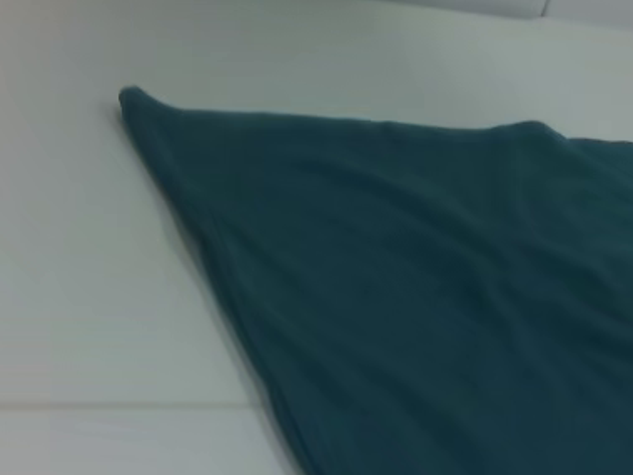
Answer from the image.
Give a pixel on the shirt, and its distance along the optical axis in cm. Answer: (530, 380), 45.5 centimeters
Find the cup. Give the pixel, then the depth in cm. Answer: I don't see any cup in this image.
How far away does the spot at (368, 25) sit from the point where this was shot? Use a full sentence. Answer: Looking through the camera, the spot at (368, 25) is about 87.5 centimeters away.
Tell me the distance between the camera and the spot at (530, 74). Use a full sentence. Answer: The spot at (530, 74) appears at a camera distance of 86.5 centimeters.
